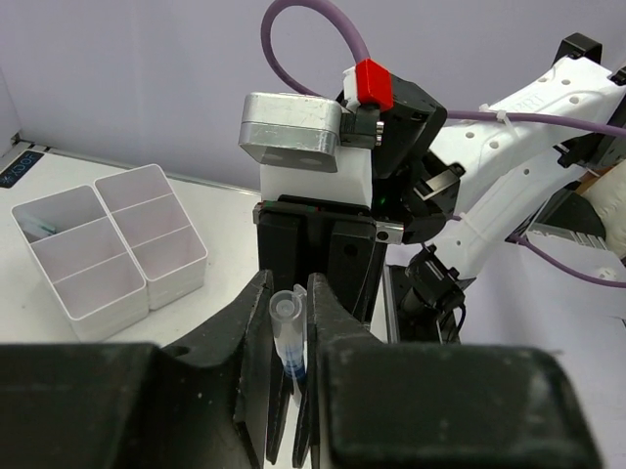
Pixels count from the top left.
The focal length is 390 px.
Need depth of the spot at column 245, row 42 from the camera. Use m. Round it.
around 0.62 metres
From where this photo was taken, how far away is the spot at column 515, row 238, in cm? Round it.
around 83 centimetres
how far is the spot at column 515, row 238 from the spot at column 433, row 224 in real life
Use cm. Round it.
around 63 centimetres
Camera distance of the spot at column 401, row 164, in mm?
around 273 millimetres
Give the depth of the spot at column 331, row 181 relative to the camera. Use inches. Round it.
around 8 inches
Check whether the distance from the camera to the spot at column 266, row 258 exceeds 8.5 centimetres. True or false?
true
